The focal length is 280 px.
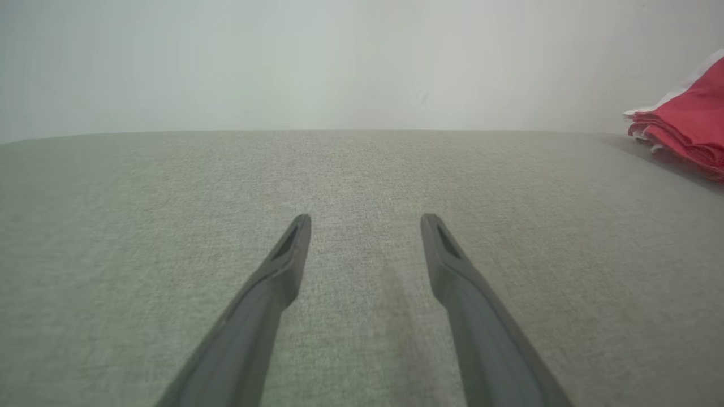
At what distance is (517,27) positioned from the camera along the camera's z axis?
450mm

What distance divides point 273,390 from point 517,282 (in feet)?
0.411

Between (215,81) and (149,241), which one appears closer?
(149,241)

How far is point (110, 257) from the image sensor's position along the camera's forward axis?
0.135 m

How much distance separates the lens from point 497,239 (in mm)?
166

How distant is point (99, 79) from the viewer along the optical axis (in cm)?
37.7

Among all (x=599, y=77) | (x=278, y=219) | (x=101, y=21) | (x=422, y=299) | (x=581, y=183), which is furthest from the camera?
(x=599, y=77)

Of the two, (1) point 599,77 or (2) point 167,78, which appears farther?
(1) point 599,77

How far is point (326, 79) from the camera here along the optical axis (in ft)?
1.449

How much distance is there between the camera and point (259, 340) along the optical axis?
0.221 ft

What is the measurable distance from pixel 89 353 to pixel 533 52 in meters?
0.658

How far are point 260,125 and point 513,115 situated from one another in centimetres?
48.4

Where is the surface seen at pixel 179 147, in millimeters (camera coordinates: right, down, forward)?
(-168, -61, 245)

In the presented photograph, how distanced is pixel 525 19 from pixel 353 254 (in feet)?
1.761

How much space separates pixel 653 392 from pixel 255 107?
1.692 ft

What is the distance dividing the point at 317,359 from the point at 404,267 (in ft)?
0.202

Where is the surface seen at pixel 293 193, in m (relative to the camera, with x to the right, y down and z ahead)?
(-0.048, -0.015, 0.187)

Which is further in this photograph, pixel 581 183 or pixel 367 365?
pixel 581 183

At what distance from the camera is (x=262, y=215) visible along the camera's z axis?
0.547ft

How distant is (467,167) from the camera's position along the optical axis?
24.5 centimetres

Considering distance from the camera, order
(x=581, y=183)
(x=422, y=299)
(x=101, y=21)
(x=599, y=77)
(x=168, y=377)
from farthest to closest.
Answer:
(x=599, y=77)
(x=101, y=21)
(x=581, y=183)
(x=422, y=299)
(x=168, y=377)

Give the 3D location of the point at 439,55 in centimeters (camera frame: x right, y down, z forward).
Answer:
(12.8, -26.7, 45.4)

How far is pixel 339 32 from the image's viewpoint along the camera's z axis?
0.408 m
